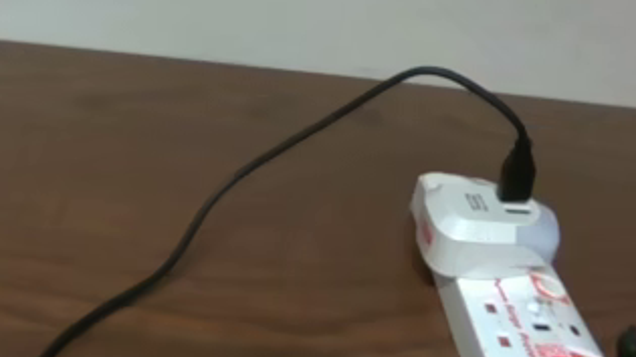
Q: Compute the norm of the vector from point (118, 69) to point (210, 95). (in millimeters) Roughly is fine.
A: About 97 millimeters
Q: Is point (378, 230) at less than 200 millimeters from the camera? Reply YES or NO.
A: NO
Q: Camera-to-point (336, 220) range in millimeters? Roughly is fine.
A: About 432 millimeters
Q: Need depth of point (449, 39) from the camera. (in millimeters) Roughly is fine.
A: About 622 millimeters
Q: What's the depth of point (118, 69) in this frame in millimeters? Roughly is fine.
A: About 584 millimeters
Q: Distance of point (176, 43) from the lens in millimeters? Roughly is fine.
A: About 607 millimeters
